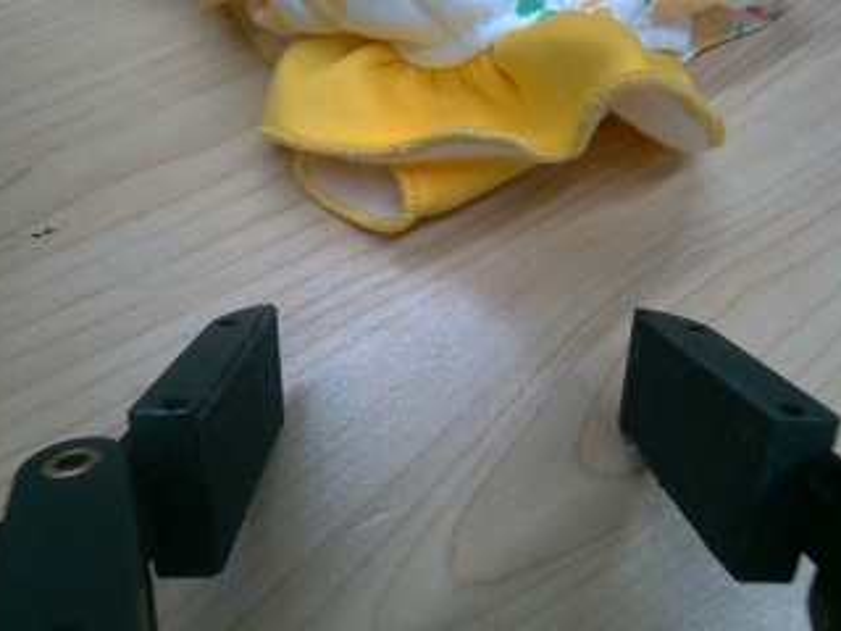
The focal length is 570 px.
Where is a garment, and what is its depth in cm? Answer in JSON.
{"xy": [434, 95], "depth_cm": 12.7}
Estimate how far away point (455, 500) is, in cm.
9.9
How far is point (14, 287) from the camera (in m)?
0.120
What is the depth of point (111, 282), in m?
0.121
